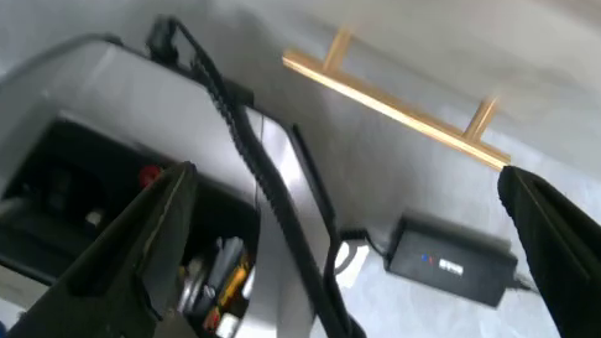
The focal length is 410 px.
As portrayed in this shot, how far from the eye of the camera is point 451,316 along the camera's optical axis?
2.510 ft

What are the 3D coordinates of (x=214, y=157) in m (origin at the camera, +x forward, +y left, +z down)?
(0.487, 0.101, -0.013)

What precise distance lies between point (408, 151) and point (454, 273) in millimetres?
233

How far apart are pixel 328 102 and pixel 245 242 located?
1.030ft

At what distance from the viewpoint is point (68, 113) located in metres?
0.510

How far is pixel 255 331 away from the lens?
52.6 cm

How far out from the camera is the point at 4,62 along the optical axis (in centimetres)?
81.8

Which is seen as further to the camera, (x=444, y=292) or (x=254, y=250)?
(x=444, y=292)

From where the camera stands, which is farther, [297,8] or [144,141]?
[297,8]

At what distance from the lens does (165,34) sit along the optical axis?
1.617ft

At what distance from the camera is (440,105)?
0.687m

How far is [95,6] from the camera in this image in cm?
73.9

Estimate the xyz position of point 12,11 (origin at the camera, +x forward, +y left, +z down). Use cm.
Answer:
(78.5, 52.9, -28.9)

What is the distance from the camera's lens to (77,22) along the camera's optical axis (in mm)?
758

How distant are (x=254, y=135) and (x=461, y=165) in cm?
41.6

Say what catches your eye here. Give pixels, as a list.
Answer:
- gold drawer handle (396, 104)

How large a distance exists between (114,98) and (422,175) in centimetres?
50.4
